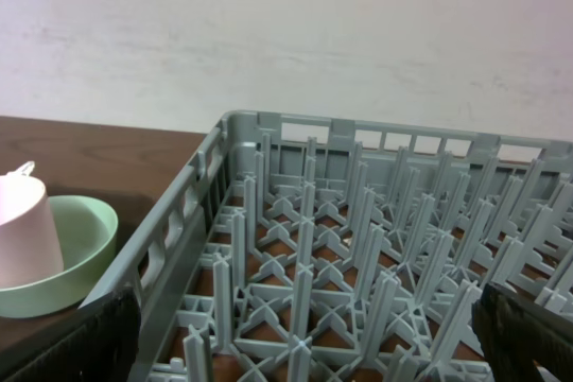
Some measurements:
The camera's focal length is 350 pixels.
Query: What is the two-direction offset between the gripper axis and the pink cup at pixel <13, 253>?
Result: Left by 203 millimeters and down by 69 millimeters
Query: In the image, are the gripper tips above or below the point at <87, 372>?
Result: Above
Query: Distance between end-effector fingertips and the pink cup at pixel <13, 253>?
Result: About 249 millimeters
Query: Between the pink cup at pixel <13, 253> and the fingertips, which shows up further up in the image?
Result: The pink cup at pixel <13, 253>
